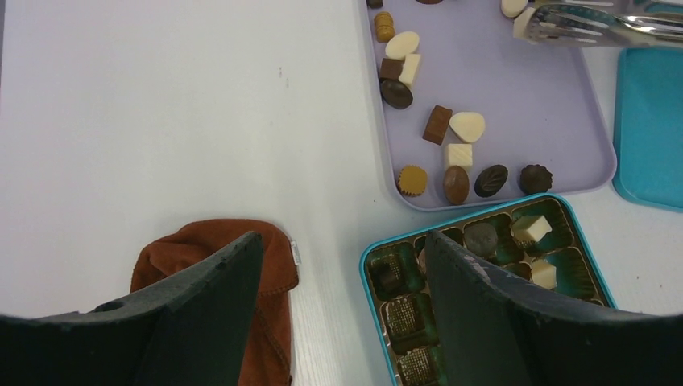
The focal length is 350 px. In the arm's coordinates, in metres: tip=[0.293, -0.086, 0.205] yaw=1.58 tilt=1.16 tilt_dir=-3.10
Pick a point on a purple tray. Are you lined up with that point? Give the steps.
Purple tray: pixel (494, 75)
Spot straight below the gripper: (355, 263)
Offset right in the image: about 0.150 m
Offset up in the image: about 0.200 m
Image right, in the arm's axes = (cos(yaw), sin(yaw)) = (cos(1.58), sin(1.58)) = (-0.009, 1.000)
Image up, in the arm's axes = (-sin(yaw), cos(yaw)) = (-1.000, -0.009)
Move = offset right * image right + offset up * image up = 0.150 * (-0.009, 1.000) + 0.200 * (-1.000, -0.009) = (-0.201, 0.148) m
Goal = tip + move = (0.293, -0.086) + (-0.201, 0.148) = (0.092, 0.062) m
Distance to move = sqrt((-0.201)^2 + 0.148^2) = 0.250 m
Lined up (within 0.02 m)? 0.250 >= 0.02, so no
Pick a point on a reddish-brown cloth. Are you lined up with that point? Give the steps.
Reddish-brown cloth: pixel (184, 248)
Spot straight below the gripper: (355, 263)
Offset right in the image: about -0.159 m
Offset up in the image: about 0.015 m
Image right, in the arm's axes = (cos(yaw), sin(yaw)) = (cos(1.58), sin(1.58)) = (-0.009, 1.000)
Image up, in the arm's axes = (-sin(yaw), cos(yaw)) = (-1.000, -0.009)
Move = offset right * image right + offset up * image up = -0.159 * (-0.009, 1.000) + 0.015 * (-1.000, -0.009) = (-0.014, -0.159) m
Goal = tip + move = (0.293, -0.086) + (-0.014, -0.159) = (0.279, -0.245) m
Distance to move = sqrt((-0.014)^2 + (-0.159)^2) = 0.160 m
Lined up (within 0.02 m)? 0.160 >= 0.02, so no
